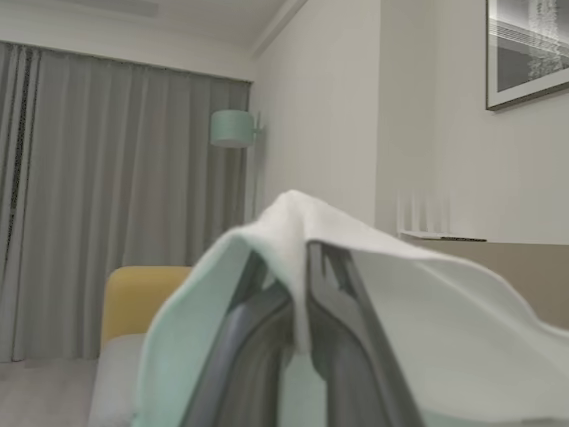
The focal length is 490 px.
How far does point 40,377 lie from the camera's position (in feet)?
9.145

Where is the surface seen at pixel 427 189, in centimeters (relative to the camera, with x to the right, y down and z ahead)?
(57.9, -9.8, 196.6)

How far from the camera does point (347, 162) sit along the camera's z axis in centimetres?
213.3

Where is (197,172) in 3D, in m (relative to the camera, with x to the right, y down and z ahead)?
(-0.635, -0.301, 3.578)

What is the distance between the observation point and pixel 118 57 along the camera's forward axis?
3.369m

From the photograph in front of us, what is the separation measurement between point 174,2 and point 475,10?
6.649 ft

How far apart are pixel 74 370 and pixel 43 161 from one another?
4.415ft

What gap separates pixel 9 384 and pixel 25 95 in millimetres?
1794

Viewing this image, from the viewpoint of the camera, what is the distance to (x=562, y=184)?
141.9 centimetres

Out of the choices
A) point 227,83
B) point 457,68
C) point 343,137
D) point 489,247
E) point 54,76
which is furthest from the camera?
point 227,83

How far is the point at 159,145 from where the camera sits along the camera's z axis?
11.455 feet

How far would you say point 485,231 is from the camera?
67.09 inches

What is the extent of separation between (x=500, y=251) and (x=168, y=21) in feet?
9.390

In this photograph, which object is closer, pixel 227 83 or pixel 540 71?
pixel 540 71

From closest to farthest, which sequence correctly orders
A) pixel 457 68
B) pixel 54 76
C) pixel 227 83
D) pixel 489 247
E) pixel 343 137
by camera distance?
pixel 489 247
pixel 457 68
pixel 343 137
pixel 54 76
pixel 227 83

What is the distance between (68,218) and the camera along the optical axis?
3.258m

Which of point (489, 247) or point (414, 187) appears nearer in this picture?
point (489, 247)

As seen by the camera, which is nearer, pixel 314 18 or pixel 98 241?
pixel 314 18

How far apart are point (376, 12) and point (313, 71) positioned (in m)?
0.648

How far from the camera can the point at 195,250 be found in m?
3.466

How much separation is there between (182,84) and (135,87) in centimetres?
33.7

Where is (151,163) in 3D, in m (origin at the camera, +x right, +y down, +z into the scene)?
(-0.940, -0.355, 3.464)

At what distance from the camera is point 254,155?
348.9 centimetres
